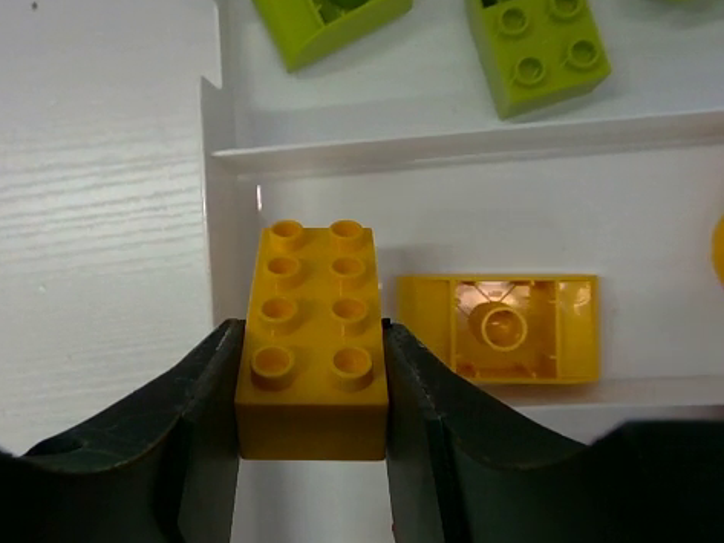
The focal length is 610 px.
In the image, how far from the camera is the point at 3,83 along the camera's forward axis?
8.43 inches

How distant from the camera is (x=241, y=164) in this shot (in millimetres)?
190

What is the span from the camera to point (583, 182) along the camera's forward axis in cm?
20.2

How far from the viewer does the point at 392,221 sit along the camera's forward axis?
20.5 centimetres

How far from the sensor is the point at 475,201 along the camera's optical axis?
20.4 cm

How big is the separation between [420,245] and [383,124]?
4.3 cm

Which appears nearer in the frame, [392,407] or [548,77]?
[392,407]

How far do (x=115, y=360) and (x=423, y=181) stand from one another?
0.126 meters

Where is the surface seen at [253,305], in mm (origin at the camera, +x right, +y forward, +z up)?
(-25, 138, -8)

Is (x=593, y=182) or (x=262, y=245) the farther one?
(x=593, y=182)

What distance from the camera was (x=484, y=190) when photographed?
0.203m

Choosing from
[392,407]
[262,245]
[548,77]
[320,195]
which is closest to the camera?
[392,407]

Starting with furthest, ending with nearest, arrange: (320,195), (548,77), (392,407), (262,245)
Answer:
(320,195), (548,77), (262,245), (392,407)

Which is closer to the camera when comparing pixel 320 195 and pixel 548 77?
pixel 548 77

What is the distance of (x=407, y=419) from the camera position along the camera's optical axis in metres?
0.098

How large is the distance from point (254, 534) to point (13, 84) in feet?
0.613

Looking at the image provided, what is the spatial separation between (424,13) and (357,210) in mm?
71

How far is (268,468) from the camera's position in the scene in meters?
0.207

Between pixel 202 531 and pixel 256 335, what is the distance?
0.047 meters

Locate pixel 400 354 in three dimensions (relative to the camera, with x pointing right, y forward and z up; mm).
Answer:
(7, 118, -16)

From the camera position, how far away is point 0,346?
8.46 inches

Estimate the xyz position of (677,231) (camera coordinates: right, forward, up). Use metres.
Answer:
(0.101, 0.201, 0.013)

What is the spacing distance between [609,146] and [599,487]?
0.183m
